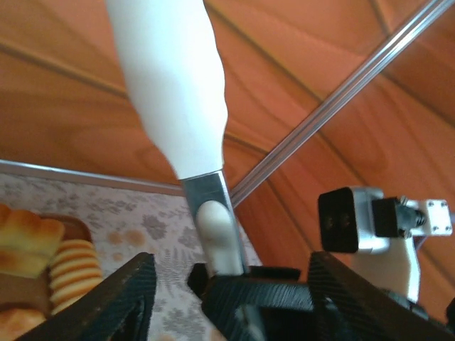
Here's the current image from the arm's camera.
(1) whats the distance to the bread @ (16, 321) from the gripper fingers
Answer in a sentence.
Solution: It measures 0.336m.
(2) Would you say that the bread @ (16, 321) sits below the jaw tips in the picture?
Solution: Yes.
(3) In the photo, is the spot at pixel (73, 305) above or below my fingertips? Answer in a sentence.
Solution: In the photo, the spot at pixel (73, 305) is below the fingertips.
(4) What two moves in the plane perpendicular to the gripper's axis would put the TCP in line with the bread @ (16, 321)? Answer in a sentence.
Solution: Move the gripper 0.233m to the left and 0.209m down.
